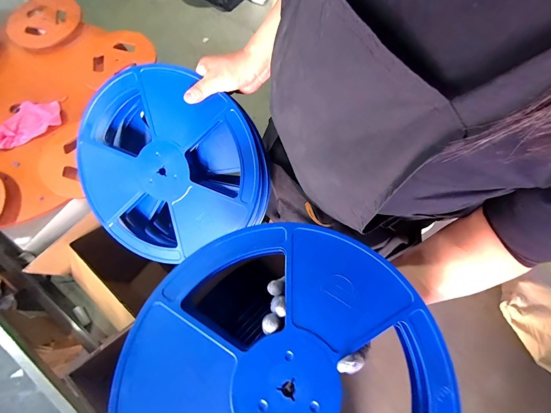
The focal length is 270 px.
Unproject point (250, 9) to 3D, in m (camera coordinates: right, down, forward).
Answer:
(-0.151, -1.213, 1.661)

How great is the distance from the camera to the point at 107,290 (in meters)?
0.726

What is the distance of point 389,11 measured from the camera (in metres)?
0.194

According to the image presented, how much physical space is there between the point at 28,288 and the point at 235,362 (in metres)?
1.285

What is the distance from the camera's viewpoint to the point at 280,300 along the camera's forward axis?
0.949ft

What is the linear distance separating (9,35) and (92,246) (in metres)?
0.798

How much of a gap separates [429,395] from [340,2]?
34.9cm

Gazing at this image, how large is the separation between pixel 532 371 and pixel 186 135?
1471mm

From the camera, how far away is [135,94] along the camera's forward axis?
0.452 meters

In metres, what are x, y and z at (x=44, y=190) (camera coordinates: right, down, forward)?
(-0.701, -0.047, 0.820)

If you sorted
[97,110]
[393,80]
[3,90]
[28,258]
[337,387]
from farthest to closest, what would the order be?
[28,258]
[3,90]
[97,110]
[337,387]
[393,80]

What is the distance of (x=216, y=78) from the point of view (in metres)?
0.395

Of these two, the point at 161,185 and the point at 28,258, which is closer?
the point at 161,185

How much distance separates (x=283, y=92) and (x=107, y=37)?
1.052 metres

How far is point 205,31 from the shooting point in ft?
5.220

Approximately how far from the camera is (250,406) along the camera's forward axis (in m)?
0.253

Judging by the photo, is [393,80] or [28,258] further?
[28,258]

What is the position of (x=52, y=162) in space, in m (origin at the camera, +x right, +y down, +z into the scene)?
(-0.673, -0.134, 0.816)

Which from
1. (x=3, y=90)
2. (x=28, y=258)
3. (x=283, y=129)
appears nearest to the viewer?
(x=283, y=129)

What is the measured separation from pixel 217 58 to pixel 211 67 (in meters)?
0.016

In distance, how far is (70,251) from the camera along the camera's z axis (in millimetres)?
795

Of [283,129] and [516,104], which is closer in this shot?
[516,104]

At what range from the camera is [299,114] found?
276mm
